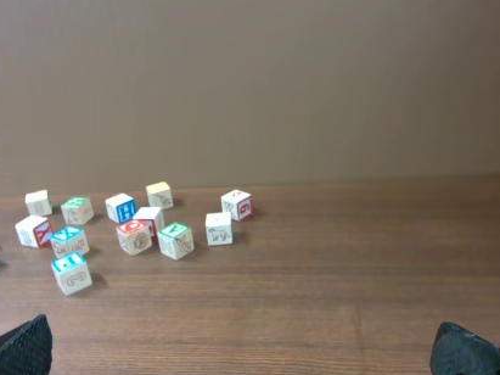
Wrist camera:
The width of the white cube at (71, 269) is 3.2 cm.
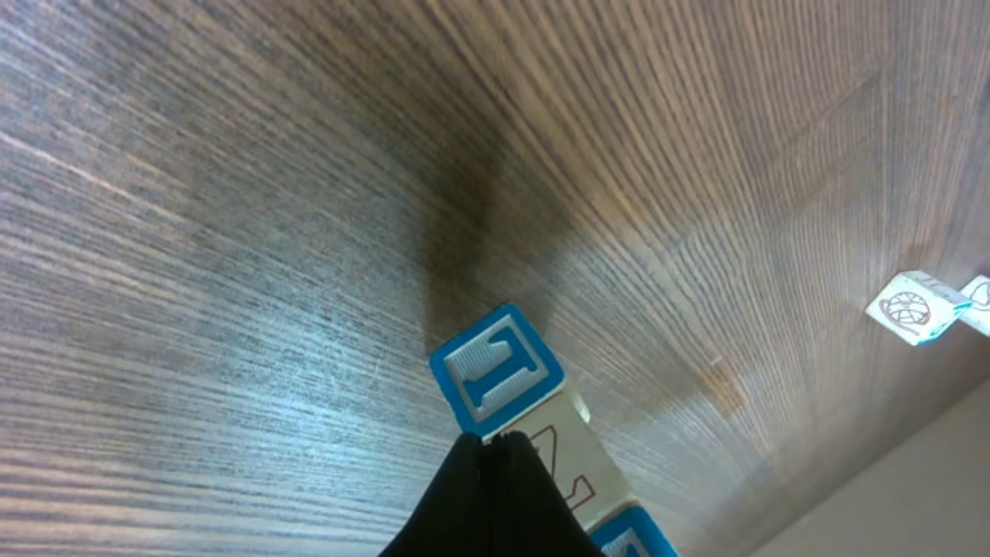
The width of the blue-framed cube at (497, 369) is 2.8 cm.
